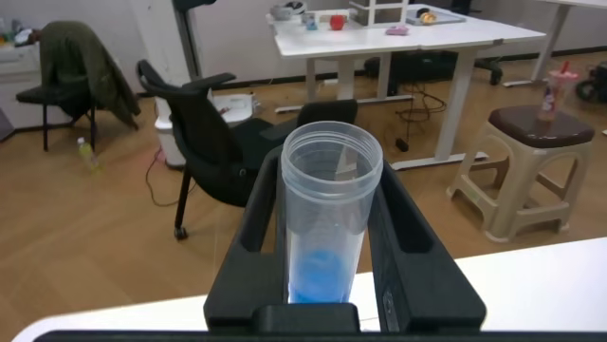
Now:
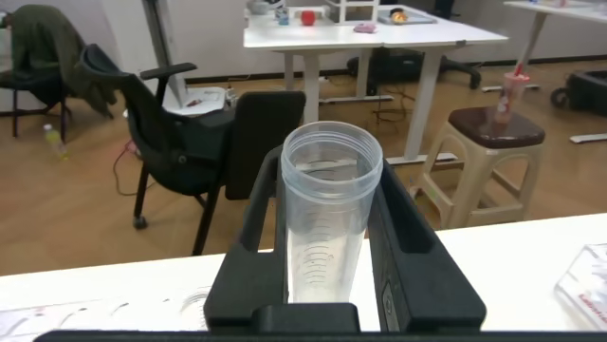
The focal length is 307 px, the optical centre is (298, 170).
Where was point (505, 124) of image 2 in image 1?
[550, 123]
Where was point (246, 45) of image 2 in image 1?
[283, 53]
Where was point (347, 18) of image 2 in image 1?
[376, 21]
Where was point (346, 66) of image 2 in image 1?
[363, 66]
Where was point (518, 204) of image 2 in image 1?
[564, 203]
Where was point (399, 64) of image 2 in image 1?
[420, 63]
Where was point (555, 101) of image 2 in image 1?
[581, 93]
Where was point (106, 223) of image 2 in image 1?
[147, 235]
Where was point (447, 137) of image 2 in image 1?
[488, 137]
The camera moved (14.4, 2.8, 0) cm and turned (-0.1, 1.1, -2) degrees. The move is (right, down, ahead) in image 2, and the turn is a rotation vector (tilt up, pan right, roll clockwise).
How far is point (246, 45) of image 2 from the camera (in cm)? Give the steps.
Same point in image 1: (283, 53)
Lens distortion: small
Without the rotation = (283, 53) rotated by (0.1, -1.1, 2) degrees = (281, 52)
Shift in x = 281 − 246 = 35 px
Pixels from centre = 281 − 298 = -17 px
Depth = (focal length × move right − pixels from centre × move ahead) / shift = (307 × 14.4 − (-17) × 0) / 35 = (4420.8 − 0) / 35 = 4420.8 / 35 = 126.3 cm
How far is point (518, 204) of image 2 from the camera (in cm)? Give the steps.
Same point in image 1: (564, 203)
Lens distortion: small
Without the rotation = (564, 203) rotated by (0.1, -1.1, 2) degrees = (553, 211)
Shift in x = 553 − 518 = 35 px
Pixels from centre = 553 − 298 = 255 px
Depth = (focal length × move right − pixels from centre × move ahead) / shift = (307 × 14.4 − 255 × 0) / 35 = (4420.8 − 0) / 35 = 4420.8 / 35 = 126.3 cm
